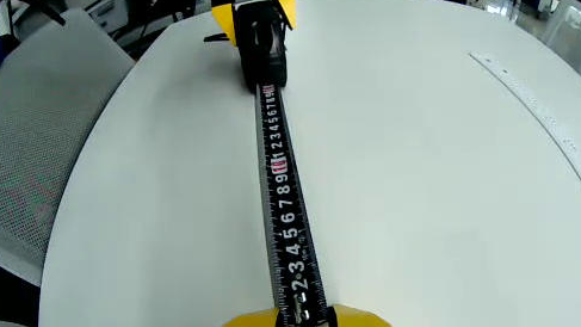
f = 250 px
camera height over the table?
about 141 millimeters
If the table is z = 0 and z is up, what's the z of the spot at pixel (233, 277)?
about 0 millimeters
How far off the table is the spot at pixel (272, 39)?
about 56 millimeters
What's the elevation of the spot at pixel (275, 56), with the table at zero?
about 40 millimeters
